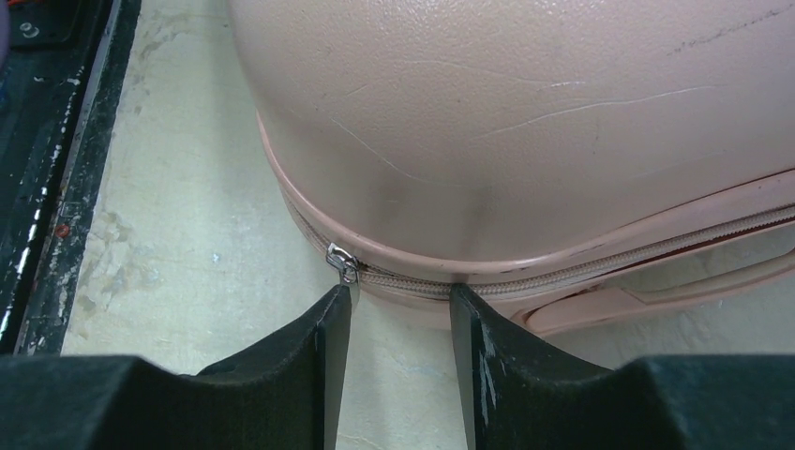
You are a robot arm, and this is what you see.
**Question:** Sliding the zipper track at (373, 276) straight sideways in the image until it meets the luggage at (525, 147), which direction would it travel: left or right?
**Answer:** Right.

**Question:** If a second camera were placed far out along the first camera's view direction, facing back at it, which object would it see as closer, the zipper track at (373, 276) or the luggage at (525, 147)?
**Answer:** The zipper track.

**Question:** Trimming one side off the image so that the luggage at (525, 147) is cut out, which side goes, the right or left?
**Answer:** Right.

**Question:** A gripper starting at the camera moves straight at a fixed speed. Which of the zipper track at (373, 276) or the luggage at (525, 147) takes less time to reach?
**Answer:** The luggage.

